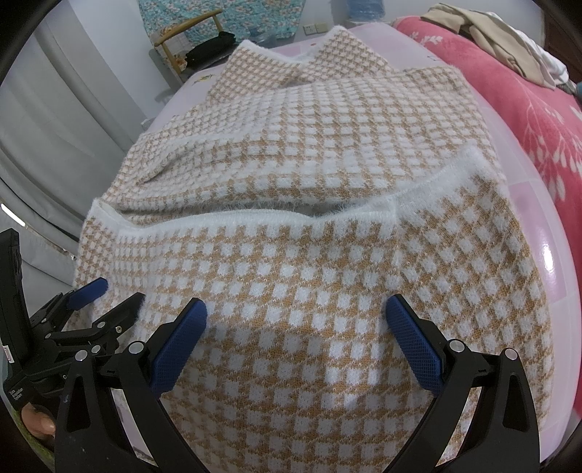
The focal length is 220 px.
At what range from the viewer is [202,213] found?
143mm

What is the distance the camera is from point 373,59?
0.186 meters

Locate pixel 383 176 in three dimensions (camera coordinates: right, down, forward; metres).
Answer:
(0.051, -0.037, 0.116)

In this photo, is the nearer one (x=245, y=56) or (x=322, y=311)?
(x=322, y=311)

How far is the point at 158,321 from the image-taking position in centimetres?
11.7

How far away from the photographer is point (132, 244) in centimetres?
16.1

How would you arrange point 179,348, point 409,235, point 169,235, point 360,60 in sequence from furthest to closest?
point 360,60
point 169,235
point 409,235
point 179,348

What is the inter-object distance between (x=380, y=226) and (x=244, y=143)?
0.111 metres

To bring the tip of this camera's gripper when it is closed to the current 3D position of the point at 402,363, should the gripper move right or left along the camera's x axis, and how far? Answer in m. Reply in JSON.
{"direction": "right", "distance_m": 0.053}

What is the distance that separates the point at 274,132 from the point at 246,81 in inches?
7.22

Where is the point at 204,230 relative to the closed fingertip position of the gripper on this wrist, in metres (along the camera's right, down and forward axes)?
(-0.056, -0.044, 0.005)

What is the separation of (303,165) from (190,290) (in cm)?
10.3

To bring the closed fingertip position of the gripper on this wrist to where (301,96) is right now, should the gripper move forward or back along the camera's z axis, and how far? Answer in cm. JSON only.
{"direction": "forward", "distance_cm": 4.4}

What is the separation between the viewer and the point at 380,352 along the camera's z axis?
0.094 meters

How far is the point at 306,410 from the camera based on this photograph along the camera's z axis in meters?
0.084

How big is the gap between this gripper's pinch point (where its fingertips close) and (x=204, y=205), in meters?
0.085

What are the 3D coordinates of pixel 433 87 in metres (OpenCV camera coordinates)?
(0.137, -0.150, 0.145)

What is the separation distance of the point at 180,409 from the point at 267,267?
10.1 centimetres

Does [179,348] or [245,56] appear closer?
[179,348]

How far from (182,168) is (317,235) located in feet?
0.457

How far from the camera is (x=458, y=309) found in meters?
0.086

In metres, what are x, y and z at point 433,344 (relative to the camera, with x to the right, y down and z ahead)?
(0.051, 0.037, 0.063)

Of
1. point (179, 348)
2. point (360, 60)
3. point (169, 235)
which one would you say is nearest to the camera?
point (179, 348)

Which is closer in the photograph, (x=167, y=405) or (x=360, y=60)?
(x=167, y=405)

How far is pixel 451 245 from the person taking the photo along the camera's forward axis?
0.308 feet

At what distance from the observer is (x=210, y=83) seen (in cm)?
35.9

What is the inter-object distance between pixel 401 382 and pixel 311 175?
120 mm
